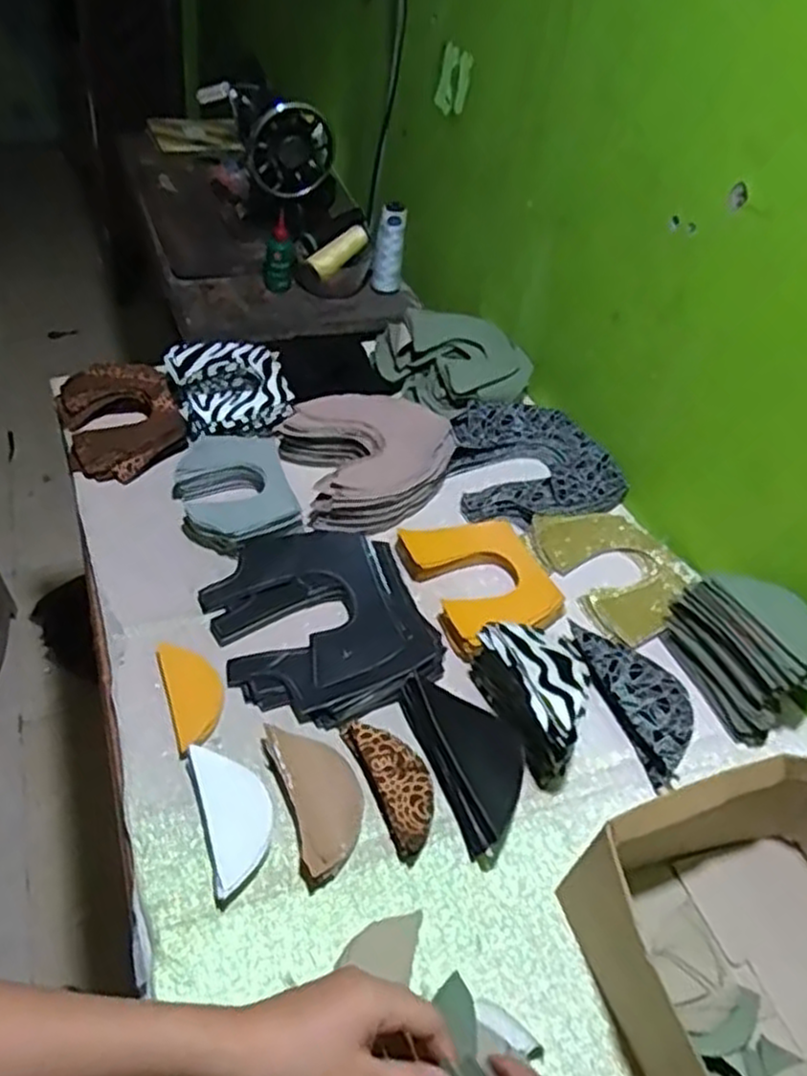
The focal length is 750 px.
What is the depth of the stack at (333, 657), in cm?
71.2
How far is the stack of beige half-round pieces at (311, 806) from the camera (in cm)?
59.7
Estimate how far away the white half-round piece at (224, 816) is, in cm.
58.9
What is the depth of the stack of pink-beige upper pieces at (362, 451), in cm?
86.6
